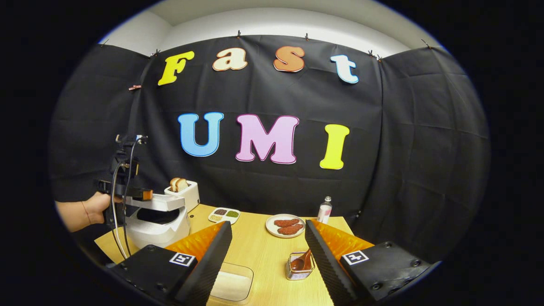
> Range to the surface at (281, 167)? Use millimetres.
Approx. 878 millimetres.
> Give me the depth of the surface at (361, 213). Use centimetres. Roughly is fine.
Approx. 87 centimetres.
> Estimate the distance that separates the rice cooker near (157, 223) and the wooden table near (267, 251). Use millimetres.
Approx. 432 millimetres.
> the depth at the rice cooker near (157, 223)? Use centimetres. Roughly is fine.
Approx. 34 centimetres.
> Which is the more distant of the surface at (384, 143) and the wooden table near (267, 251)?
The surface at (384, 143).
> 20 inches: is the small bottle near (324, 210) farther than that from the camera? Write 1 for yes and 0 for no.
1
